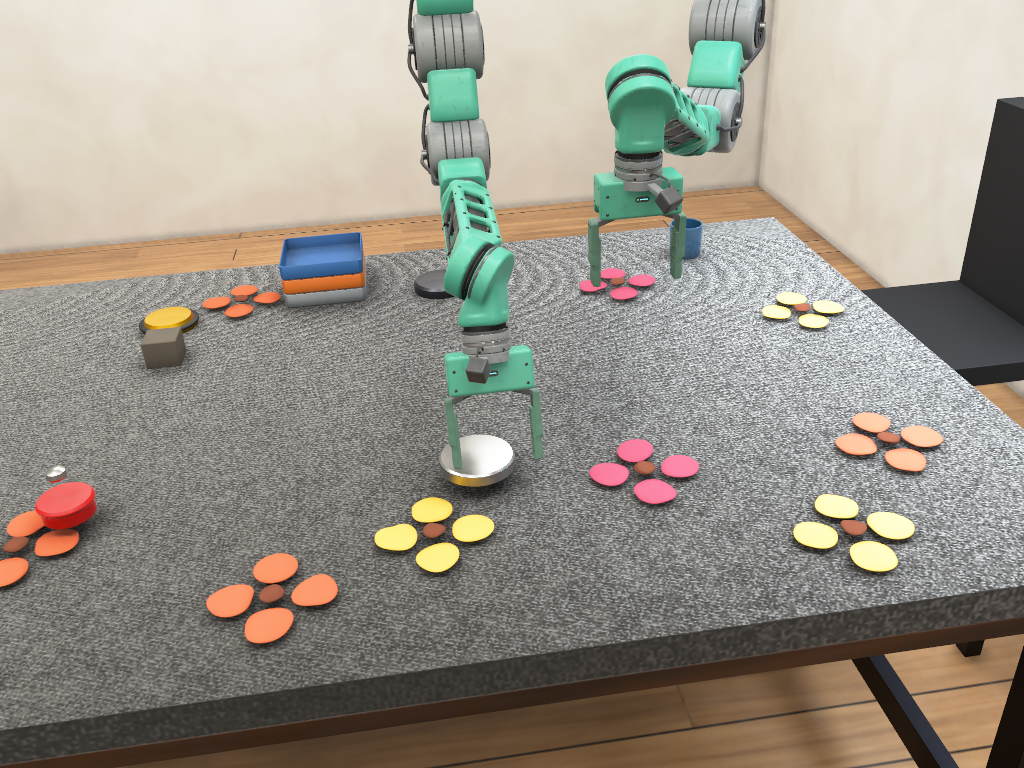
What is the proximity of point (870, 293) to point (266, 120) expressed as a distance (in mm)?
2875

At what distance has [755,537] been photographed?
1177 mm

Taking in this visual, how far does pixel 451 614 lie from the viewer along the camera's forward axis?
1082 mm

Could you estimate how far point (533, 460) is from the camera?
4.425 feet

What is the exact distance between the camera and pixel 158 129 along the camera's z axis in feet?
13.617

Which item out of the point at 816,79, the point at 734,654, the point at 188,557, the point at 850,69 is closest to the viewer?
the point at 734,654

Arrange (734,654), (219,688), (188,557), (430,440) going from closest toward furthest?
(219,688), (734,654), (188,557), (430,440)

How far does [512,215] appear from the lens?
14.661 ft

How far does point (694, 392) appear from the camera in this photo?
1.496 metres

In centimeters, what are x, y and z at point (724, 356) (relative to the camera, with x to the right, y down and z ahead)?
(36.4, -4.7, 159.7)

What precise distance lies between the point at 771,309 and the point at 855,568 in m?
0.706

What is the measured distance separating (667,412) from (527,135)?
3202 mm

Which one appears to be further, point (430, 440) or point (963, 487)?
point (430, 440)

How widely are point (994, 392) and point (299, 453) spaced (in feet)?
7.646

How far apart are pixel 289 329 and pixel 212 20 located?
276.9 cm

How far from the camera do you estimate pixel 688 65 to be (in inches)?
171.38

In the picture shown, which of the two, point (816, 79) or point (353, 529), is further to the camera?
point (816, 79)

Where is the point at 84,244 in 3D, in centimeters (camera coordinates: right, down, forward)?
(-199.6, -65.1, 435.0)

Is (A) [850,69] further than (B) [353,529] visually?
Yes

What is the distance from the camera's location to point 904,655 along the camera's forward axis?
6.445ft

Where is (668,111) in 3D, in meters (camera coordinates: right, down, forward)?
(0.197, -0.343, 1.172)

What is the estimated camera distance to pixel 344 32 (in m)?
4.067

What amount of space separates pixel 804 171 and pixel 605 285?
8.752 ft
